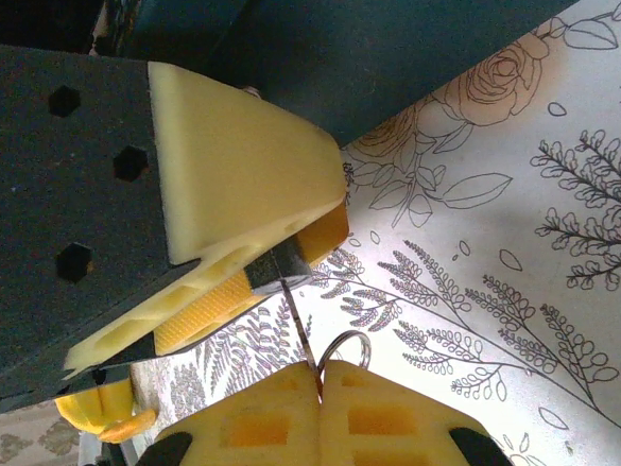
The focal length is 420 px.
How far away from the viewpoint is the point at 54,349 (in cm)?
6.4

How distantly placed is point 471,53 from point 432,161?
1.29 inches

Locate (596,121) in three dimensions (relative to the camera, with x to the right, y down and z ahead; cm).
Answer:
(6.2, -2.4, 8.7)

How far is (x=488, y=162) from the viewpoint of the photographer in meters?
0.108

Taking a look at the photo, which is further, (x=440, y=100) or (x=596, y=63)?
(x=440, y=100)

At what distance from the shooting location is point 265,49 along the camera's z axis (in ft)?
0.304

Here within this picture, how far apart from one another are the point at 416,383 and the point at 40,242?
106mm

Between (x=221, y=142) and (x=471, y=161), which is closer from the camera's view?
(x=221, y=142)

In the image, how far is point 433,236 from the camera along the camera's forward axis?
122 millimetres

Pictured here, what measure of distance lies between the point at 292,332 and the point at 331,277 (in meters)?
0.038

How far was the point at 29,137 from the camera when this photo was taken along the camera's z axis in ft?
0.217

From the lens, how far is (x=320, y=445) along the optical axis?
0.199ft

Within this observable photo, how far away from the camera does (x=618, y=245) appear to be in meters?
0.084

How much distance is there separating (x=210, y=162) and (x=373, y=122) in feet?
0.224

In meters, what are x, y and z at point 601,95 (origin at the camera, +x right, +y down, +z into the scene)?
(0.062, -0.030, 0.087)

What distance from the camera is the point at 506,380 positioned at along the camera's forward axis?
0.337 feet

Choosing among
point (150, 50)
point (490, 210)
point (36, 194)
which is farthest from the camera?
point (490, 210)

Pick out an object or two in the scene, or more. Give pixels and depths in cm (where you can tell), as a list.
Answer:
- padlock [278, 272]: 9.2 cm
- key [299, 327]
